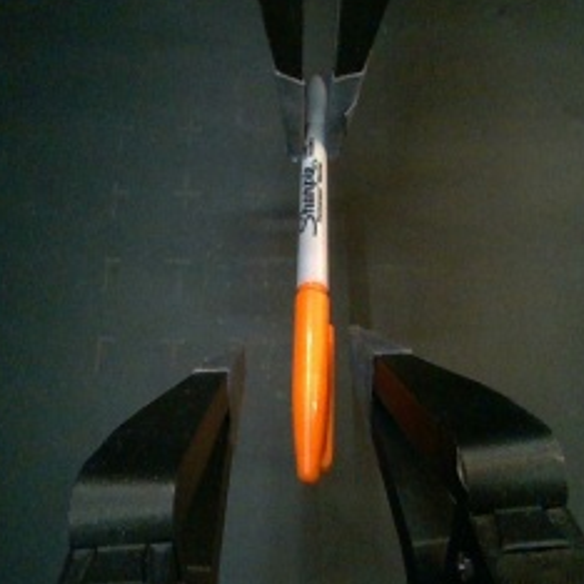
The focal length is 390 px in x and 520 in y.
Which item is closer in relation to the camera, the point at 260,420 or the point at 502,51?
the point at 260,420

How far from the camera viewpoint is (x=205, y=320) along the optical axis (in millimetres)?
256

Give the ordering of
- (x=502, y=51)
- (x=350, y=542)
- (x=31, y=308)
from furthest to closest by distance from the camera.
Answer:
(x=502, y=51) → (x=31, y=308) → (x=350, y=542)

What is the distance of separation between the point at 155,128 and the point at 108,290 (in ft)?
0.318

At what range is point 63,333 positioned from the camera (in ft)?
0.838

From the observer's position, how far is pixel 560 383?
245 millimetres

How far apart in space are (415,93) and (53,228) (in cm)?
27.3

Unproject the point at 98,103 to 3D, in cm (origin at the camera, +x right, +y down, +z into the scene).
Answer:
(-14.8, -10.8, 29.3)

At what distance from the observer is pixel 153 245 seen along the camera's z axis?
268 mm

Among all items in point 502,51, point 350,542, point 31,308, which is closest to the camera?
point 350,542

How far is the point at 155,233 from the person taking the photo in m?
0.270

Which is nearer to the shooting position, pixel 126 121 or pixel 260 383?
pixel 260 383

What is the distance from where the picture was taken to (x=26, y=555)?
0.744 ft

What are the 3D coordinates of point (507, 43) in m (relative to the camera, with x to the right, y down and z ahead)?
(0.167, -0.144, 0.300)

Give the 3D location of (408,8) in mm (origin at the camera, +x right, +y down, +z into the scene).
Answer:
(92, -169, 309)

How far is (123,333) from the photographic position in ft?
0.836

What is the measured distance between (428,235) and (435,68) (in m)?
0.104

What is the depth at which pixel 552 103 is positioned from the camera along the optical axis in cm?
28.8

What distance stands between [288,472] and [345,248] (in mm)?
115

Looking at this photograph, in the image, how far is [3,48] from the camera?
30.5 cm

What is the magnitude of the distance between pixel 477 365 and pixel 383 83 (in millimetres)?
167

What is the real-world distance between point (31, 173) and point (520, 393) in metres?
0.354

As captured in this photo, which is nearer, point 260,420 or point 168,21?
point 260,420
